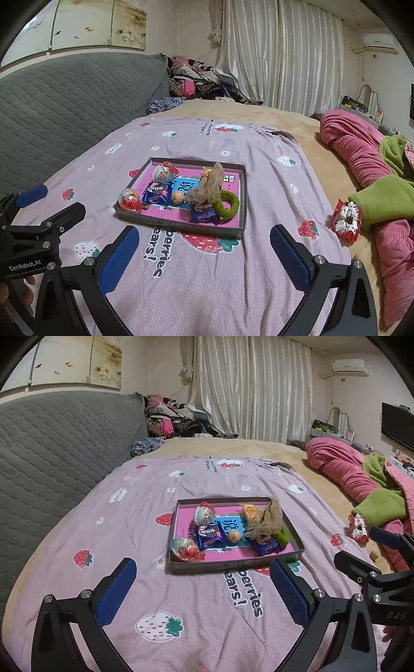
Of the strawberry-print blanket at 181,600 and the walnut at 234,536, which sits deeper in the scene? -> walnut
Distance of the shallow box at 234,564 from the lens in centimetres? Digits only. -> 30.8
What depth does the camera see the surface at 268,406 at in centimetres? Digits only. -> 209.1
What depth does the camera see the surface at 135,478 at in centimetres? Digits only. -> 65.1
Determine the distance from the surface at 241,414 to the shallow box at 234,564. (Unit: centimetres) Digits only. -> 261.3
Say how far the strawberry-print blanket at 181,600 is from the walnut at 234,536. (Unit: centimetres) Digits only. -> 18.1
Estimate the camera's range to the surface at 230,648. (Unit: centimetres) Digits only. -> 17.9
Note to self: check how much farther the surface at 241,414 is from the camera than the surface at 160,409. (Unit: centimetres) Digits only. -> 67.5
